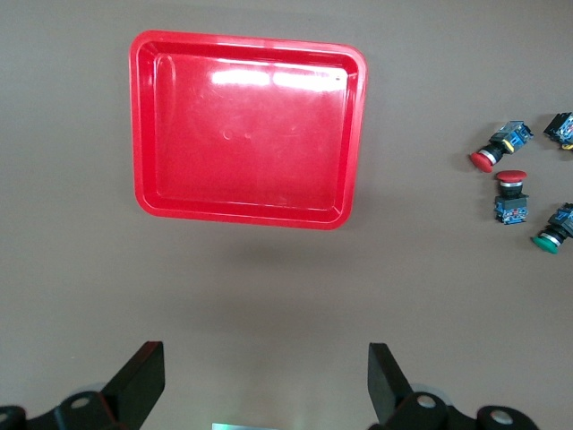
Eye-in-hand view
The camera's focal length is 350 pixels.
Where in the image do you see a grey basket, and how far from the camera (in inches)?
can't see any grey basket

Does this frame include the red tray? Yes or no?
yes

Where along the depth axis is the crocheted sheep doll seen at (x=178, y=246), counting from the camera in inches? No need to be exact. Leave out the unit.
not visible

